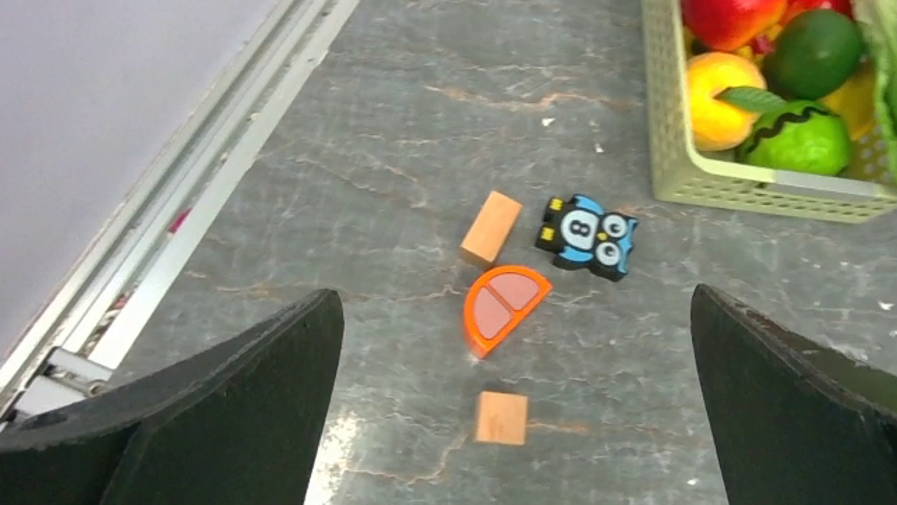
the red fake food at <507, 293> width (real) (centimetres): 3.9
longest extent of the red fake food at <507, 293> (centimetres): 6.2
